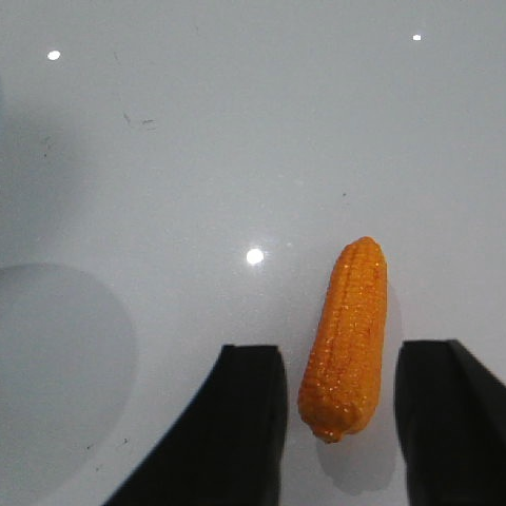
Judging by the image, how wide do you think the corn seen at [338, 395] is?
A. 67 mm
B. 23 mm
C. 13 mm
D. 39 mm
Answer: D.
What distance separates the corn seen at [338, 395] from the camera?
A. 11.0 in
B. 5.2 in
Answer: A.
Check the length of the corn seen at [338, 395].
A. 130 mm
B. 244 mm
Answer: A.
